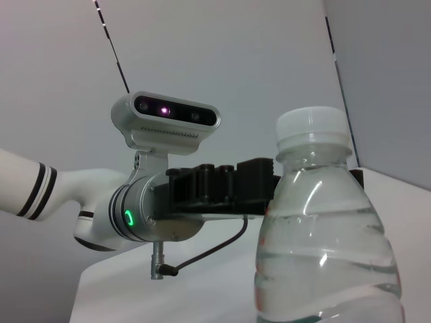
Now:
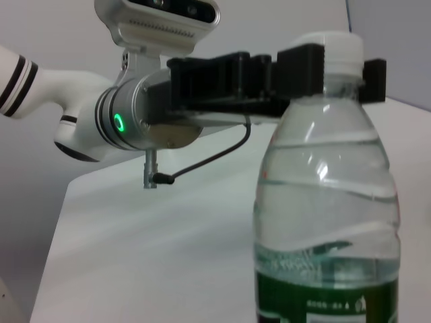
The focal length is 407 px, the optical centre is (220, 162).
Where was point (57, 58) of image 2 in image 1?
[75, 151]
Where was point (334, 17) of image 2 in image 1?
[332, 102]
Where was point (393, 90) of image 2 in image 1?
[395, 170]
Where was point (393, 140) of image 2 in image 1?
[399, 223]
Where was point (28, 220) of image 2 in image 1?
[41, 308]
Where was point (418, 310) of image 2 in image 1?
out of view
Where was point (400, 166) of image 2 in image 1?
[407, 252]
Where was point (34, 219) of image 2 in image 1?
[46, 307]
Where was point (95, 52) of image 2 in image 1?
[111, 143]
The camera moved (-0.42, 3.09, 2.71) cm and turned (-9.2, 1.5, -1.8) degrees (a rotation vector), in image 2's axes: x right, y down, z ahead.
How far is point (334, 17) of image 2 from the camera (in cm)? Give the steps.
In image 1: (332, 102)
Lens distortion: small
Without the rotation = (332, 102) rotated by (9.2, -1.5, 1.8) degrees = (327, 37)
Parallax in y = 37 − 17 = 20 px
Pixels from centre = 37 − 162 = -125 px
Depth = (focal length × move down − pixels from centre × move ahead) ÷ parallax = (407 × 3.09 − (-125) × 2.71) ÷ 20 = (1257.63 − (-338.75)) ÷ 20 = 1596.38 ÷ 20 = 79.8 cm
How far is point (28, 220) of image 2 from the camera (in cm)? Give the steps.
In image 1: (41, 308)
Lens distortion: small
Without the rotation = (41, 308) rotated by (9.2, -1.5, 1.8) degrees = (33, 233)
Parallax in y = 233 − 220 = 13 px
Pixels from centre = 233 − 162 = 71 px
Depth = (focal length × move down − pixels from centre × move ahead) ÷ parallax = (407 × 3.09 − 71 × 2.71) ÷ 13 = (1257.63 − 192.41) ÷ 13 = 1065.22 ÷ 13 = 81.9 cm
